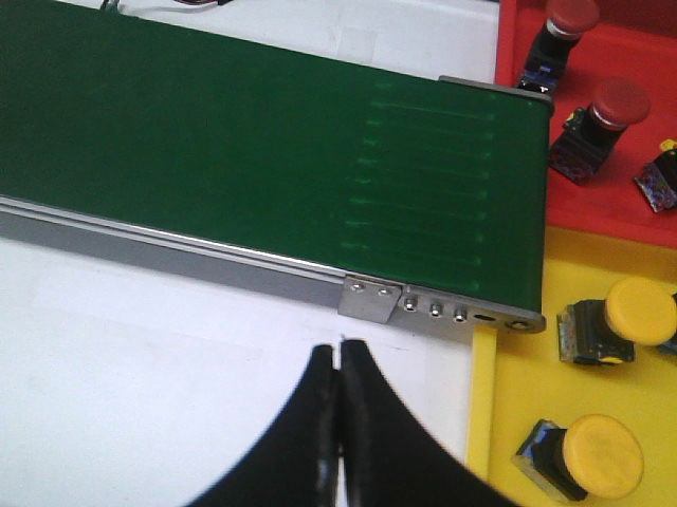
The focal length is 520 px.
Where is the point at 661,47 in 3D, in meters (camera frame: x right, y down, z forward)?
(0.294, -0.175, 0.473)

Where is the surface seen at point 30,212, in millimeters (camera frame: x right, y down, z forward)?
(-175, -16, 302)

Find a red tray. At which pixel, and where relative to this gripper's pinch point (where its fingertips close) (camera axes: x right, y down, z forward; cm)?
(518, 43), offset (15.9, -20.6, 34.5)

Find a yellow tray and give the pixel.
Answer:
(508, 401)

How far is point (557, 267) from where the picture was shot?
37.4cm

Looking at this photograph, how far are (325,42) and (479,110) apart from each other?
0.173 metres

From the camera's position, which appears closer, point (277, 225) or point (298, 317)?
point (277, 225)

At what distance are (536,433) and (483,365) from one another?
46 millimetres

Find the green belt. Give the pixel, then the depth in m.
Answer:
[244, 148], 0.318 m

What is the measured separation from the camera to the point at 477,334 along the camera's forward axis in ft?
1.057

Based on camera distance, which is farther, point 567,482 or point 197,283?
point 197,283

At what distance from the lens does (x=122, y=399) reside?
32.0 cm

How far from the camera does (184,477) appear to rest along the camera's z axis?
0.304 meters

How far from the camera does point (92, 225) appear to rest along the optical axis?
300 mm

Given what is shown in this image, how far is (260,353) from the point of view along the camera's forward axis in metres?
0.337

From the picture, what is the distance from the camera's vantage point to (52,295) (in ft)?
1.132

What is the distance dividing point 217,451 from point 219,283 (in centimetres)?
10.6

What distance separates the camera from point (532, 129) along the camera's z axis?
338 mm

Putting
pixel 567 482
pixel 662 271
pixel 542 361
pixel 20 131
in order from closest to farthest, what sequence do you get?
pixel 567 482, pixel 20 131, pixel 542 361, pixel 662 271

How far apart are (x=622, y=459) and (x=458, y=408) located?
10.1 cm
